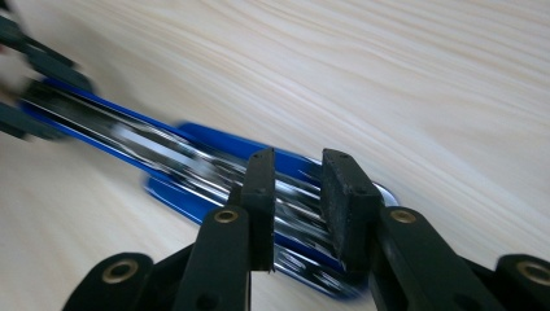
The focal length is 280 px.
(1) Estimate the camera's range to the surface at x=526, y=65. Measure in cm. Just the number.
Solution: 15
(2) Camera distance of the surface at x=500, y=96, in cm? Just the number.
Solution: 15
(3) Can you tell if the surface at x=535, y=105 is more than 20 cm away from the camera? Write 1 for yes and 0 for no.
Solution: 0
(4) The surface at x=428, y=198 and the surface at x=39, y=68: which one is nearer to the camera?
Solution: surface at x=428, y=198
